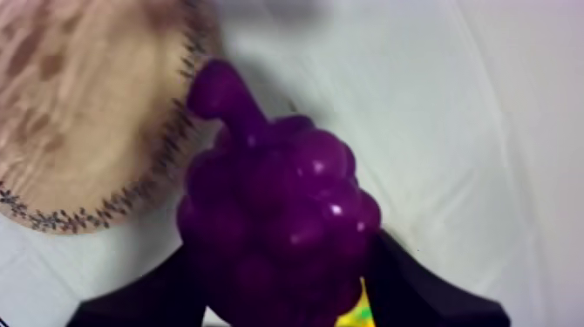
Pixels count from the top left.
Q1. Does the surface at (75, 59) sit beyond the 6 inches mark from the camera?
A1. yes

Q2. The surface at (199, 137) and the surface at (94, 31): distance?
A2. 6 inches

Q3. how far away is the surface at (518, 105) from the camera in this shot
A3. 15 inches

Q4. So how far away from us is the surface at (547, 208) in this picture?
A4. 17 inches

